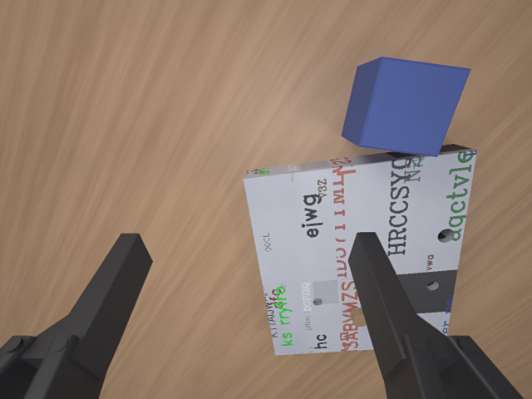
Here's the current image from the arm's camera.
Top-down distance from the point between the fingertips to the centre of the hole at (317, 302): 8.4 centimetres
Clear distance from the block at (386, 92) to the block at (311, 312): 0.4 centimetres
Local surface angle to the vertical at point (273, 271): 90 degrees
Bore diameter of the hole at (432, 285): 0.8 centimetres
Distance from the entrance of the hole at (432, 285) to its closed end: 0.5 centimetres
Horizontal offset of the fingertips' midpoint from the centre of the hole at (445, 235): 12.3 centimetres
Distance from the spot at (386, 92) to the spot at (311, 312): 15.5 centimetres
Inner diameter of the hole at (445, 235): 1.0 centimetres
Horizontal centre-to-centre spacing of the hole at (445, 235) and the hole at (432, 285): 4.0 centimetres
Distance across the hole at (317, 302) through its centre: 0.7 centimetres
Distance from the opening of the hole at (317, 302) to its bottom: 0.5 centimetres
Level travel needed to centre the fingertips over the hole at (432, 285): 13.5 centimetres
